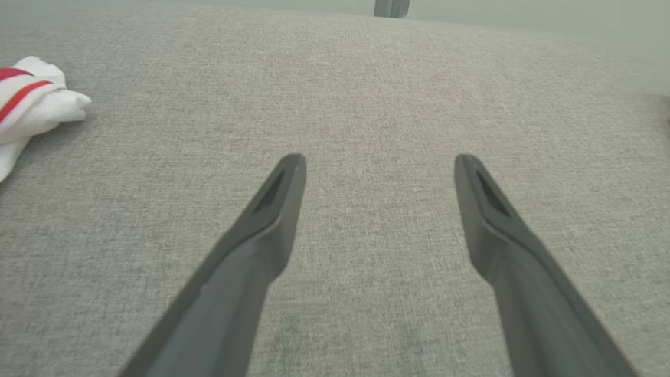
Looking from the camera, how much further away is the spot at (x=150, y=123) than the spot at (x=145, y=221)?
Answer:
Estimated 4.0 centimeters.
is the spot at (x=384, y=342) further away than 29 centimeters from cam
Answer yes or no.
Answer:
No.
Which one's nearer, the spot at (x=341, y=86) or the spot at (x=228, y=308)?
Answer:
Closer: the spot at (x=228, y=308)
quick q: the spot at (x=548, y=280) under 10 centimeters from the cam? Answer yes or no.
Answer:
Yes.
